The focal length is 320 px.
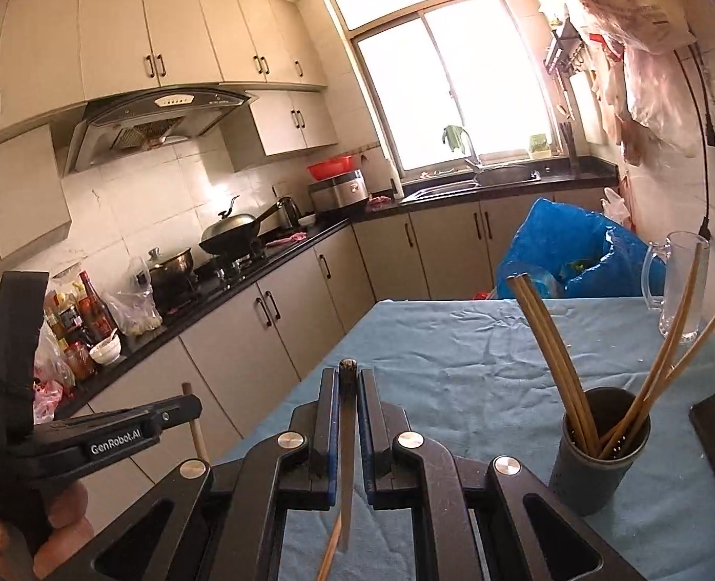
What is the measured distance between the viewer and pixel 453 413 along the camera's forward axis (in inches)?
14.41

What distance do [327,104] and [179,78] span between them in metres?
1.227

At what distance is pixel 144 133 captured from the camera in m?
1.009

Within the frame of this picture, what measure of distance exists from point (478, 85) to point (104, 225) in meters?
2.226

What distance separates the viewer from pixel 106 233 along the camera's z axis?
1081 mm

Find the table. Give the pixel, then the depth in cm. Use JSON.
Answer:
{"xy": [451, 352], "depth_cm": 48.3}

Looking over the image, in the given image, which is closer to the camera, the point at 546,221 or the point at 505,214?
the point at 546,221

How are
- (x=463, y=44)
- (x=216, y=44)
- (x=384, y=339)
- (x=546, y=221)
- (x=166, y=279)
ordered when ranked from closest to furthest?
(x=384, y=339)
(x=546, y=221)
(x=166, y=279)
(x=216, y=44)
(x=463, y=44)

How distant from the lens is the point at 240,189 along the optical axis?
1.772 m

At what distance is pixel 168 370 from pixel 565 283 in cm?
120.3

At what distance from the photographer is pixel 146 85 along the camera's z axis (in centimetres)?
87.8

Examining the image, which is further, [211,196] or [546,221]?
[211,196]

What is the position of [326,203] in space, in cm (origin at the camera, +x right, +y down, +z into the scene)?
(-17.2, -49.4, 173.7)

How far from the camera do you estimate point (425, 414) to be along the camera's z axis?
1.251 ft

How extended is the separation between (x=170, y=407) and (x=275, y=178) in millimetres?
2073

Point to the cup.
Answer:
(600, 454)

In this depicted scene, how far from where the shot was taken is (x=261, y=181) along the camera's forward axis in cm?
191.5

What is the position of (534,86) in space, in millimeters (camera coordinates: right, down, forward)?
(1092, -1239, 1391)

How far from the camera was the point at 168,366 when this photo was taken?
85.9 cm
